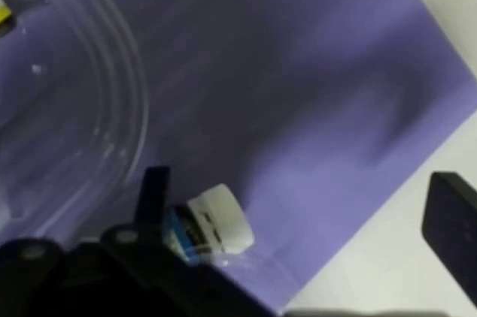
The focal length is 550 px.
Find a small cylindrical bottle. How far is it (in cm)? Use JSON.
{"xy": [206, 227], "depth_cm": 16.8}
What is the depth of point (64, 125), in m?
0.17
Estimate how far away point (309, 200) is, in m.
0.20
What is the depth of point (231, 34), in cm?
17.9
